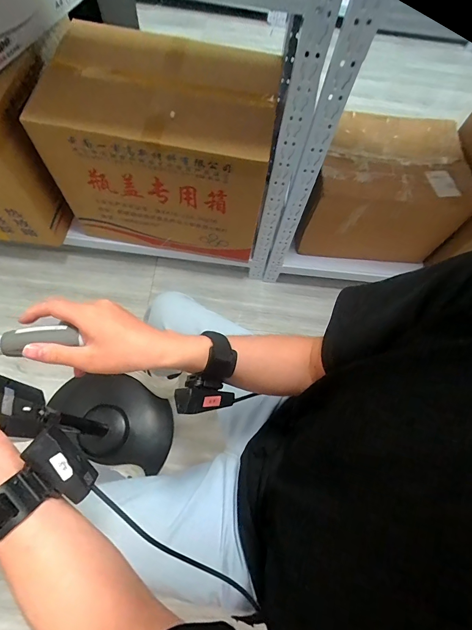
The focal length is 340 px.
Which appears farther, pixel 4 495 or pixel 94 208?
pixel 94 208

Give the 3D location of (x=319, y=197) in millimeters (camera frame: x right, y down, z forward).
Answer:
(228, -321, 922)

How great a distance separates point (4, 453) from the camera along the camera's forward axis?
307mm

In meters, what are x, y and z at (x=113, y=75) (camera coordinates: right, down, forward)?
(-0.380, -0.744, 1.052)

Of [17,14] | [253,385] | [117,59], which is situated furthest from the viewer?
[117,59]

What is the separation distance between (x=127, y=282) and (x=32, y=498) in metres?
1.11

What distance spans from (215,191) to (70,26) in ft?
2.37

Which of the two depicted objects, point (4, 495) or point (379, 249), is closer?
point (4, 495)

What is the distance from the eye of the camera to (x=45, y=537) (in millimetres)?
290

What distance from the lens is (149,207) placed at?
1066 mm

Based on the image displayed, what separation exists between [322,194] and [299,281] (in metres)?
0.44

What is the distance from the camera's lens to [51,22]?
995 mm

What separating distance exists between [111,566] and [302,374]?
273 millimetres

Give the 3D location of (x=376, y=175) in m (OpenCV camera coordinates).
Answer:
(0.371, -0.368, 0.891)

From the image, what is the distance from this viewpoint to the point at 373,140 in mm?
969

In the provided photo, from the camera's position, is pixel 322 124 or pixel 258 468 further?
pixel 322 124

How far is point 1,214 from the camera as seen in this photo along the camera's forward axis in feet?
3.49

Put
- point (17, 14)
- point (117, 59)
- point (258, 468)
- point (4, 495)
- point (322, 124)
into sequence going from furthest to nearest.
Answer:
point (117, 59), point (17, 14), point (322, 124), point (258, 468), point (4, 495)

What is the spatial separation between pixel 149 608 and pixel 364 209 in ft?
3.04

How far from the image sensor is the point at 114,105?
109.5cm

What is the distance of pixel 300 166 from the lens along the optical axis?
805 mm

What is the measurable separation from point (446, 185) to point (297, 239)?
1.401 ft

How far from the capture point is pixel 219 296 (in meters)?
1.30
